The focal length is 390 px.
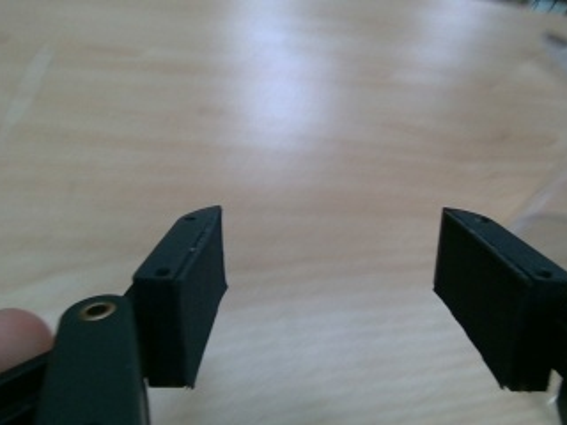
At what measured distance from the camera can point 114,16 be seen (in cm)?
25.1

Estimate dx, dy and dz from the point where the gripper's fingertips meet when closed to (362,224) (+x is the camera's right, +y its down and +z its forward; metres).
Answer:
(0.024, -0.002, 0.072)

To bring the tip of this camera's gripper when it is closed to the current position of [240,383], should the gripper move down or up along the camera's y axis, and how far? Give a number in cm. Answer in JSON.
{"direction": "down", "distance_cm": 5.1}

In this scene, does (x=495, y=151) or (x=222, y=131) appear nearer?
(x=222, y=131)

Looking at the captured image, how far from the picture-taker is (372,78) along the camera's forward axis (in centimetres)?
26.8

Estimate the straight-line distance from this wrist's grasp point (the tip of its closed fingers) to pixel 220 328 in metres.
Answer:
0.06

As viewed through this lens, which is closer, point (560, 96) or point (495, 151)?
point (495, 151)

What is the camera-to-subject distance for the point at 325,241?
0.573ft

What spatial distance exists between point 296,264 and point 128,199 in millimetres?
78

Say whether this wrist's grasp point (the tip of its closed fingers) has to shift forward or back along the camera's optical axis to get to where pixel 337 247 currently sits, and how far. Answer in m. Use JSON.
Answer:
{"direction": "forward", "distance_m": 0.061}

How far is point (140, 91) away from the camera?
0.21 m

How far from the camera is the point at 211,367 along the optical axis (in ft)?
0.44

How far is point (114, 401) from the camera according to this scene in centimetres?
4.7

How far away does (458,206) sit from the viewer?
20.5 cm

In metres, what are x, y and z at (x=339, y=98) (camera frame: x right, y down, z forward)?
(0.036, -0.073, 0.245)

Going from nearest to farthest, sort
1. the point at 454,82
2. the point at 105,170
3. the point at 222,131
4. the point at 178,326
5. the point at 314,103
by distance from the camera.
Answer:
1. the point at 178,326
2. the point at 105,170
3. the point at 222,131
4. the point at 314,103
5. the point at 454,82

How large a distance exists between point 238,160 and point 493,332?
0.475 ft

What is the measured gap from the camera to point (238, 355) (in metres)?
0.14

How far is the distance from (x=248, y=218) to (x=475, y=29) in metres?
0.33

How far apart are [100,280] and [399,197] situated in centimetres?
14.5

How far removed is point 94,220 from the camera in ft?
0.52

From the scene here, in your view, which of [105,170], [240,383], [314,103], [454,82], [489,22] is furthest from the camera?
[489,22]

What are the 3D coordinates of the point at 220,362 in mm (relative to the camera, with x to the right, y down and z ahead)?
(-22, 52, 135)

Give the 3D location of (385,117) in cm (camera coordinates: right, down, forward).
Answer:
(6.5, -6.0, 24.2)

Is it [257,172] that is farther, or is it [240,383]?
[257,172]

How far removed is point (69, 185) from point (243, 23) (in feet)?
0.58

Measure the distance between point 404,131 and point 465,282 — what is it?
0.17 meters
